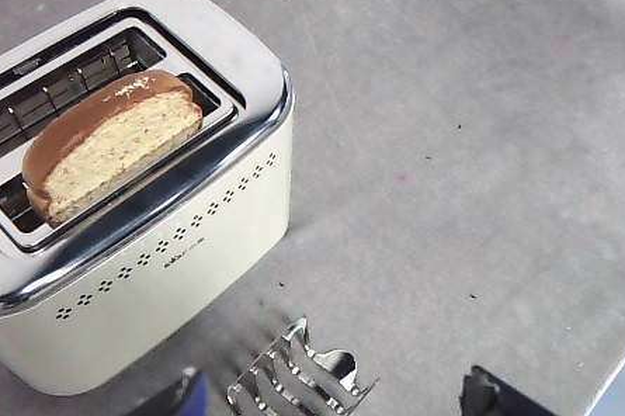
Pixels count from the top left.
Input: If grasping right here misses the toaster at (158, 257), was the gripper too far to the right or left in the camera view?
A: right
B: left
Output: A
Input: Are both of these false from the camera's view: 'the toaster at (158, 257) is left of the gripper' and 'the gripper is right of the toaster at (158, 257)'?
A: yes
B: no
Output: B
